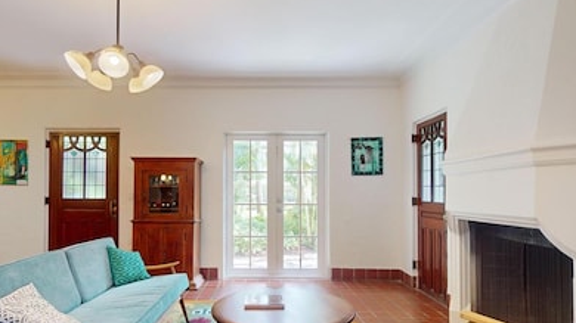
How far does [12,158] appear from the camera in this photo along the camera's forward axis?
473 cm

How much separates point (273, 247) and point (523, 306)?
2898mm

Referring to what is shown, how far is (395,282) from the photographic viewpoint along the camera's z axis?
15.8ft

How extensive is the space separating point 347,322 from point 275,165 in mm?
3082

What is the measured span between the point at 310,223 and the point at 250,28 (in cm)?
270

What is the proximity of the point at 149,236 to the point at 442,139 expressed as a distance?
3.53 metres

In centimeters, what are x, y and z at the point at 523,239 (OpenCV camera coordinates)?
(166, 57, 277)

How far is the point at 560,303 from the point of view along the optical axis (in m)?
2.62

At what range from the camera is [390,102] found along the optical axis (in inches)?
203

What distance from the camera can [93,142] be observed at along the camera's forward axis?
4.90m

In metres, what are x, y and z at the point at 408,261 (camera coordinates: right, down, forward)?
(1.49, 1.28, 4.77)

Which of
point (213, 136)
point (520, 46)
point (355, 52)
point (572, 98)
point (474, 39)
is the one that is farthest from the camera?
point (213, 136)

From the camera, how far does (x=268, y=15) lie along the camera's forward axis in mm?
3324

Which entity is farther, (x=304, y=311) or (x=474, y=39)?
(x=474, y=39)

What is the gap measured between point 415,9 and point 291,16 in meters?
1.04

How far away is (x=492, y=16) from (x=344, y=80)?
2.03 m

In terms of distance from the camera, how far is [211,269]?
4810mm

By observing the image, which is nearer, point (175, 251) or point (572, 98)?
point (572, 98)

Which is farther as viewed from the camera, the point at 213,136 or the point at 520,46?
the point at 213,136

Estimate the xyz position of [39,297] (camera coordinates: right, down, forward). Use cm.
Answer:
(-138, 75, 192)

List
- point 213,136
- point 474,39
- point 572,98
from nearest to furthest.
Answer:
point 572,98 < point 474,39 < point 213,136

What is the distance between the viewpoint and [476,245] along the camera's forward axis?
10.8 feet

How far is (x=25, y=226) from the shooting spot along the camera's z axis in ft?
15.3
